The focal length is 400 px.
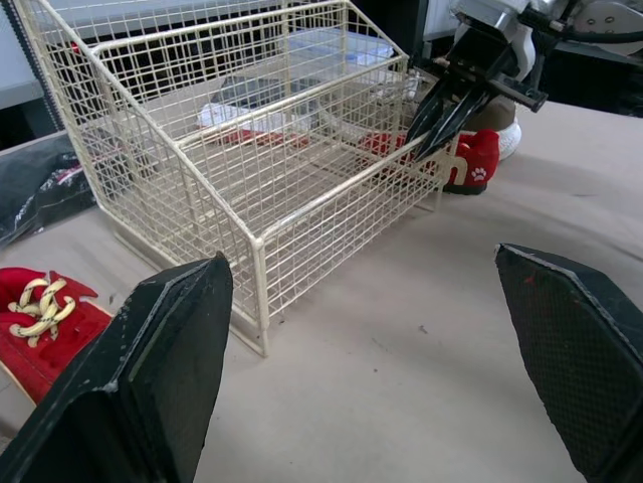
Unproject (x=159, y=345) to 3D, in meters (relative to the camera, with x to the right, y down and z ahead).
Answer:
(-0.026, 0.017, 0.061)

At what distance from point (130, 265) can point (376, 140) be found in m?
0.28

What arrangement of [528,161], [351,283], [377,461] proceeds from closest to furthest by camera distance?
[377,461]
[351,283]
[528,161]

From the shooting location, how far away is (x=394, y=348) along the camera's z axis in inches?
10.60

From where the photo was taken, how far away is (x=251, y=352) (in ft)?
0.87

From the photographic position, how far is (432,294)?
1.017 ft

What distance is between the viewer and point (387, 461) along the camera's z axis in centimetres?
20.9

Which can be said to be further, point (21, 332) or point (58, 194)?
point (58, 194)

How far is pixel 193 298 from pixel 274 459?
173 millimetres

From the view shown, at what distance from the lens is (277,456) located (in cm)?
21.1

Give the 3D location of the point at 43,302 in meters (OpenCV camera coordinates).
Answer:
(-0.187, 0.043, 0.259)

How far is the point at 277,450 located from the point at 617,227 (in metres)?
0.38

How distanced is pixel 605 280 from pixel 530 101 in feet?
0.93

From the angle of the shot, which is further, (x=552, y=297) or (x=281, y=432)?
(x=281, y=432)

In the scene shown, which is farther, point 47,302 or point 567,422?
point 47,302

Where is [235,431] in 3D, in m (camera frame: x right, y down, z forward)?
(-0.050, 0.109, 0.221)

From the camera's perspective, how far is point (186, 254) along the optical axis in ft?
0.98

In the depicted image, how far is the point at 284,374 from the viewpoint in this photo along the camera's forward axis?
25.1 cm

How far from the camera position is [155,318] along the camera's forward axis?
0.07m

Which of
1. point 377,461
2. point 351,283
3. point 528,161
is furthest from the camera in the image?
point 528,161

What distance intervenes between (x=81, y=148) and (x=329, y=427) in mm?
280

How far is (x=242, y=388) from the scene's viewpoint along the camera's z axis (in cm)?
24.2

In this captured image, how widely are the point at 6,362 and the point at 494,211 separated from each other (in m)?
0.42
